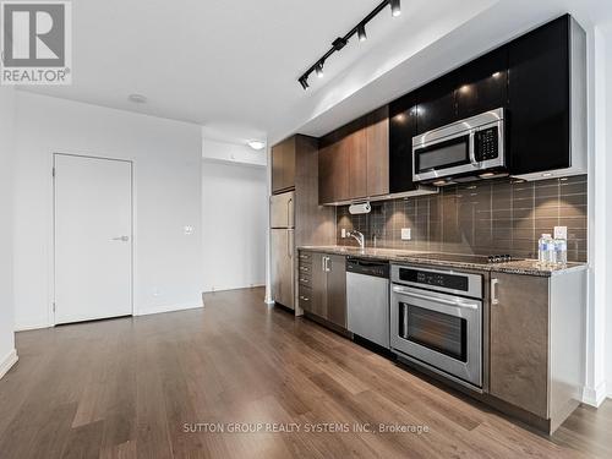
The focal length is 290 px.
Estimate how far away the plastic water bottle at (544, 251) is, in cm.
201.8
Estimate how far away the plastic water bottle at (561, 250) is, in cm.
196.9
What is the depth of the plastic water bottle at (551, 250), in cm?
197.1
